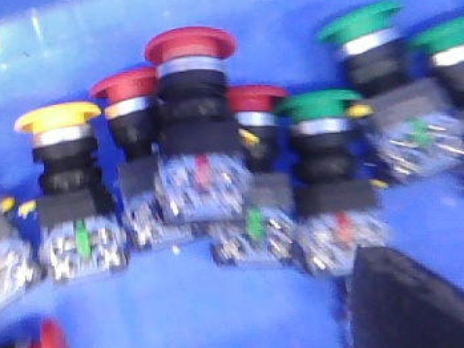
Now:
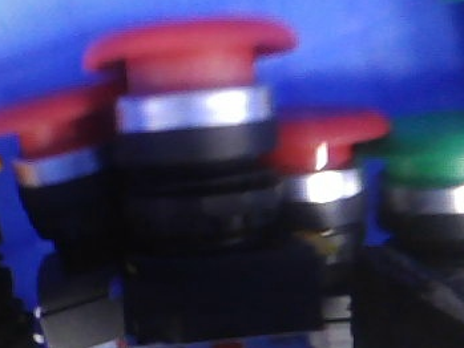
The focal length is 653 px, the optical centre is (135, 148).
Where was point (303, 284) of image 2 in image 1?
[235, 136]
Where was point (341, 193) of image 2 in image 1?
[264, 123]
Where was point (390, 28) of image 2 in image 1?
[298, 60]
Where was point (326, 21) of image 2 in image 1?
[264, 57]
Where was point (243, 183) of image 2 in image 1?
[210, 98]
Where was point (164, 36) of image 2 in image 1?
[176, 37]
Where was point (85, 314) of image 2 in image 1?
[139, 175]
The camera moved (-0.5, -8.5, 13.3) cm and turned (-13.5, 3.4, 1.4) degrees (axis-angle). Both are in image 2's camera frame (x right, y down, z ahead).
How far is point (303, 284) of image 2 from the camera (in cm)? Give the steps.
Same point in image 1: (235, 136)
Lens distortion: small
With the camera's turn undone = (235, 136) rotated by (13.5, -3.4, -1.4) degrees = (196, -23)
Parallax in y = -23 − 284 = -307 px
Pixels from centre = -23 − 148 = -171 px
Depth = (focal length × move down − pixels from centre × move ahead) / parallax = (653 × (-8.5) − (-171) × 13.3) / (-307) = (-5550.5 − (-2274.3)) / (-307) = -3276.2 / (-307) = 10.7 cm
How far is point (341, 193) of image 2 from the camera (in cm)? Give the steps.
Same point in image 1: (264, 123)
Lens distortion: small
With the camera's turn undone = (264, 123) rotated by (13.5, -3.4, -1.4) degrees = (226, -37)
Parallax in y = -37 − 193 = -230 px
Pixels from centre = -37 − 148 = -185 px
Depth = (focal length × move down − pixels from centre × move ahead) / parallax = (653 × (-8.5) − (-185) × 13.3) / (-230) = (-5550.5 − (-2460.5)) / (-230) = -3090 / (-230) = 13.4 cm
